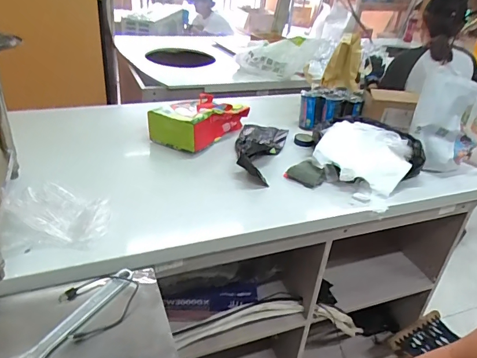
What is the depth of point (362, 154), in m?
1.06
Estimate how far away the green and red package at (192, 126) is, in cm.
124.5
